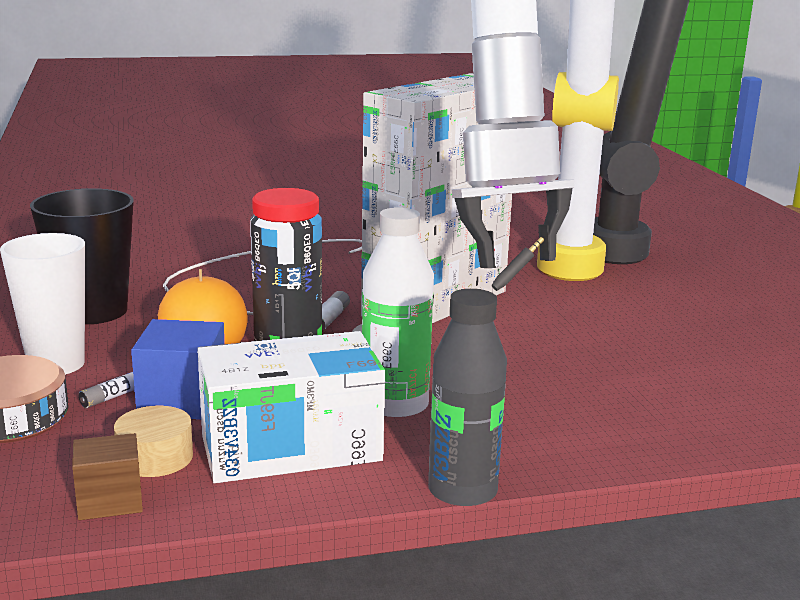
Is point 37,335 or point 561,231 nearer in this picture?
point 37,335

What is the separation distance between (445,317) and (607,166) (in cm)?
26.6

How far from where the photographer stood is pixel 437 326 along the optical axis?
959mm

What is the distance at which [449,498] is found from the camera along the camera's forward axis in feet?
2.236

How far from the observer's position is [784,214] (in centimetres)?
132.5

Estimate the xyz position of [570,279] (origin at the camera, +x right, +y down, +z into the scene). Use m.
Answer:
(0.181, -0.022, 1.076)

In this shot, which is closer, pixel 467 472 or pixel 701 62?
pixel 467 472

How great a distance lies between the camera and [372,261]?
76.4 cm

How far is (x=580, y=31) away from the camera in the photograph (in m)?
0.974

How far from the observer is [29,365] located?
782 millimetres

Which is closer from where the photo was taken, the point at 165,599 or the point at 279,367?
the point at 279,367

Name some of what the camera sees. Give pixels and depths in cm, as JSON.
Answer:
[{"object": "jar", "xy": [286, 264], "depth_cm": 84.4}, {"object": "block", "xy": [172, 363], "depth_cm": 76.3}]

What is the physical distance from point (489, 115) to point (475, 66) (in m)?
0.035

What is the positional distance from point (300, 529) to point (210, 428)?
0.092 meters

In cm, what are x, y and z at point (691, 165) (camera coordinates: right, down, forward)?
(44.6, -20.6, 155.3)

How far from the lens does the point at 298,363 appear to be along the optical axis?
0.707m

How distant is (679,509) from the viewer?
2.389 feet

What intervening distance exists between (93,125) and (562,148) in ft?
3.123
